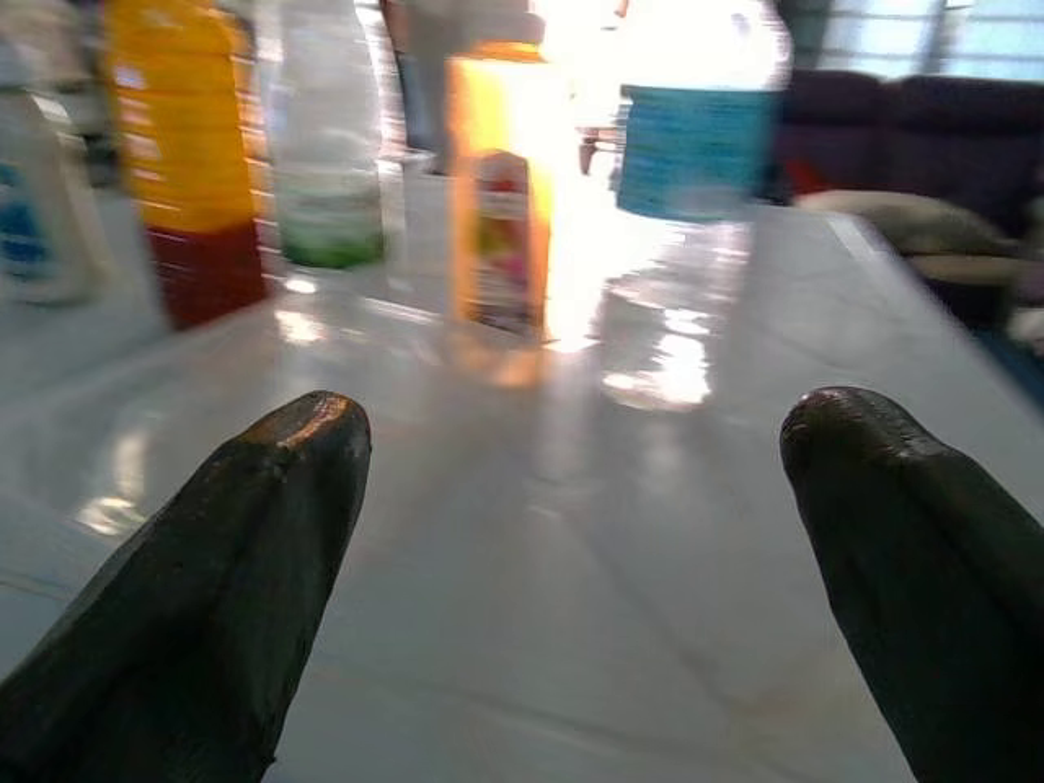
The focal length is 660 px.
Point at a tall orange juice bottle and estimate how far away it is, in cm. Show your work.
Pixel: (190, 147)
Opposite edges: (124, 167), (249, 154)
Size in the image = √((249 − 124)² + (167 − 154)²) = 126 px
Real size ≈ 6.4 cm
Depth = focal length × real size / size in the image = 660 × 6.4 / 126 = 33.5 cm
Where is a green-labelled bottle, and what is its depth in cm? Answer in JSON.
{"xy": [325, 157], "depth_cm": 31.8}
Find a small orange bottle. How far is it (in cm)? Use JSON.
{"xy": [503, 190], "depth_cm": 30.0}
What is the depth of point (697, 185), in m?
0.27
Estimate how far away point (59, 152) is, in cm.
38.7
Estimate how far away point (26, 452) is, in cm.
25.5
